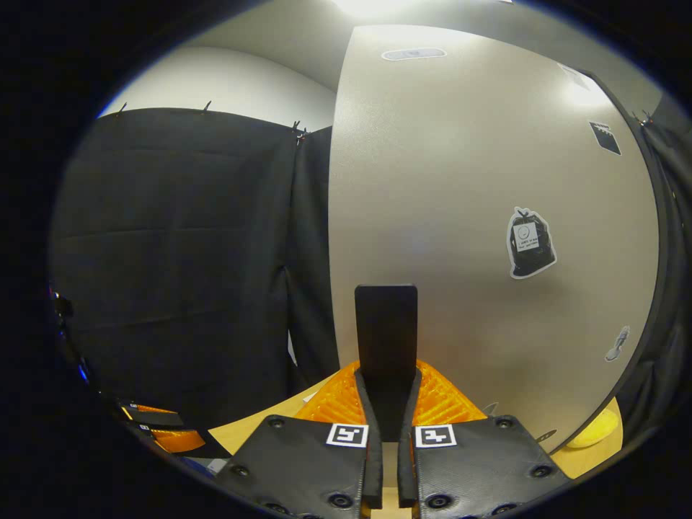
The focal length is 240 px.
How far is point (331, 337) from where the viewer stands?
950 millimetres

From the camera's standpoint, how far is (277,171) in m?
1.03

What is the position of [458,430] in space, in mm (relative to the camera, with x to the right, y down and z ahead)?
(37, 72, 54)

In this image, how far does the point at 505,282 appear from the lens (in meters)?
0.10

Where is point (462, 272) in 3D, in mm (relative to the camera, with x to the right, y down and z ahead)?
(64, 8, 116)

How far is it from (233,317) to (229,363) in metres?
0.26

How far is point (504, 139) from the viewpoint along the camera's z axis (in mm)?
95

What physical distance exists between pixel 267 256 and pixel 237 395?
0.76 m

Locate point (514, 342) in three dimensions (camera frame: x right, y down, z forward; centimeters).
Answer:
(9.9, 5.8, 10.3)

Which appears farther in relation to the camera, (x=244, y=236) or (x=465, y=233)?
(x=244, y=236)

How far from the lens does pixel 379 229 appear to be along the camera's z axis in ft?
0.44

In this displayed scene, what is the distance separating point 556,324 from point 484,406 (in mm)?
85

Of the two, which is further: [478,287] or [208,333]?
[208,333]

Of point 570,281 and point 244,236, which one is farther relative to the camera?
point 244,236

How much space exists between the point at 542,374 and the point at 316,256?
0.92 meters

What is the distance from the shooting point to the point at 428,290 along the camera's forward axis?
0.12 meters

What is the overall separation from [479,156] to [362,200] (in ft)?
0.25

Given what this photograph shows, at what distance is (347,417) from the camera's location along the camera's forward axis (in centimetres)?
7.5

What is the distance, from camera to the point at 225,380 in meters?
0.82

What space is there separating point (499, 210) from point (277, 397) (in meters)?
1.22

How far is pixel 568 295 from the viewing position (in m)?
0.09
